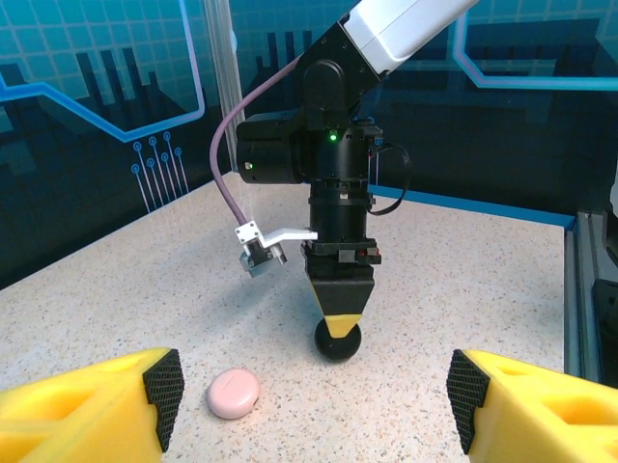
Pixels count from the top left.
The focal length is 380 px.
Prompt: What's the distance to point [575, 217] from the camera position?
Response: 63 cm.

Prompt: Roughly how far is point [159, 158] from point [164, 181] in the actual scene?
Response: 5 cm.

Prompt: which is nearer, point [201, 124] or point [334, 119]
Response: Point [334, 119].

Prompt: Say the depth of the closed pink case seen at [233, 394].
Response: 35 cm.

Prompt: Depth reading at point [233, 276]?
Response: 54 cm.

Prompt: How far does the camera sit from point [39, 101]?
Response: 57 cm.

